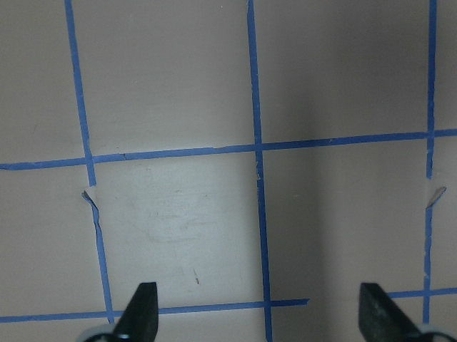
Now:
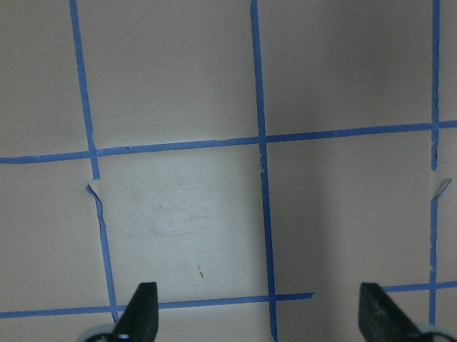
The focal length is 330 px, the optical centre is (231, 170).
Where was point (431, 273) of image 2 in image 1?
[425, 280]
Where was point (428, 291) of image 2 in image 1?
[422, 297]
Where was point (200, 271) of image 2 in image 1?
[196, 277]
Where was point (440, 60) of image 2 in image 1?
[437, 69]
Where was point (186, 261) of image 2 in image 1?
[182, 268]
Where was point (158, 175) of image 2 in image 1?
[155, 182]
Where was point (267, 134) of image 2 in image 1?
[263, 142]
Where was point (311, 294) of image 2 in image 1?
[306, 300]
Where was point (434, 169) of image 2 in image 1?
[429, 177]
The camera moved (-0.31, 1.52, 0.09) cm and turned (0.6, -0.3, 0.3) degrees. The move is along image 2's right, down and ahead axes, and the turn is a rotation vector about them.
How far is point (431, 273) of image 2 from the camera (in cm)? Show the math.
Same point in image 1: (425, 280)
Lens distortion: small
With the camera's turn undone = (425, 280) rotated by (-0.6, 0.3, -0.3) degrees = (429, 283)
Parallax in y = 283 - 273 = 10 px
Pixels from centre = 283 - 170 = 113 px
Depth = (focal length × move down - pixels from centre × move ahead) / parallax = (330 × 1.52 - 113 × 0.09) / 10 = (501.6 - 10.17) / 10 = 491.43 / 10 = 49.1 cm
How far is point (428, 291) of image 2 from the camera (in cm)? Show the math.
Same point in image 1: (422, 297)
Lens distortion: small
With the camera's turn undone = (422, 297) rotated by (-0.6, 0.3, -0.3) degrees = (426, 300)
Parallax in y = 300 - 291 = 9 px, too small to triangulate
Estimated depth ≈ 49.7 cm
